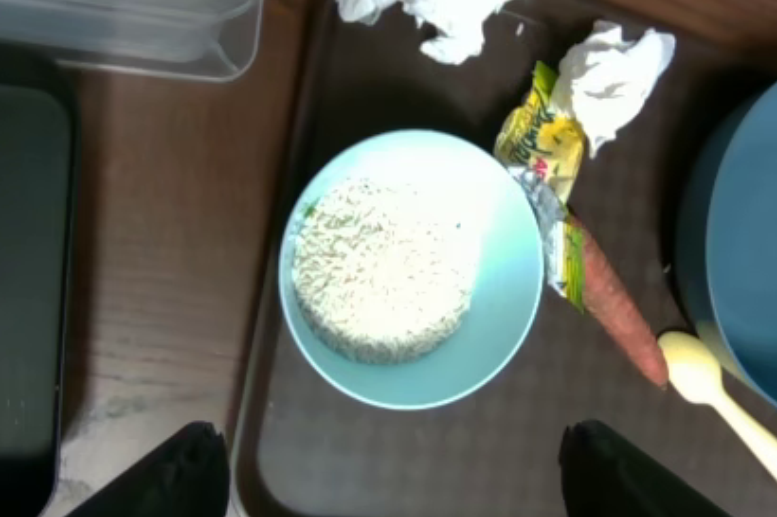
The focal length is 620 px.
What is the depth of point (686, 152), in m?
0.361
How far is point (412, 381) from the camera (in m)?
0.283
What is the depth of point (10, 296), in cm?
25.8
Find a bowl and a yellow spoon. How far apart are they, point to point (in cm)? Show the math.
Bowl: at (415, 385), depth ~ 27.9 cm
Yellow spoon: at (694, 366), depth ~ 35.1 cm
Offset in the image plane ~ 16.3 cm
Depth offset = 35.1 - 27.9 = 7.2 cm
Total distance = sqrt(offset in the image plane**2 + depth offset**2) = sqrt(16.3**2 + 7.2**2) = 17.8 cm
